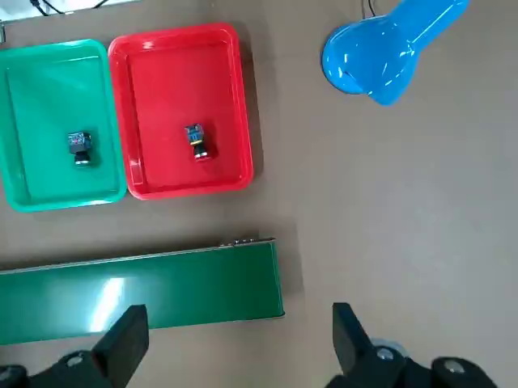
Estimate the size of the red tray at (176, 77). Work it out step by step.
True span ≈ 33.1 cm
Edge pixels: (171, 29), (192, 194)
Apparent span = √((192 − 171)² + (194 − 29)²) = 166 px
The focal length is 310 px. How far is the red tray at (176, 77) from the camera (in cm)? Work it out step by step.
Distance = focal length × true span ÷ apparent span = 310 × 33.1 ÷ 166 = 61.8 cm
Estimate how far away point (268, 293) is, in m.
0.616
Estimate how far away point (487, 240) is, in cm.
66.4
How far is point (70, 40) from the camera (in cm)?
65.3
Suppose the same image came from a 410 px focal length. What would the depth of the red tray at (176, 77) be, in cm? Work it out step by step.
Distance = focal length × true span ÷ apparent span = 410 × 33.1 ÷ 166 = 81.8 cm
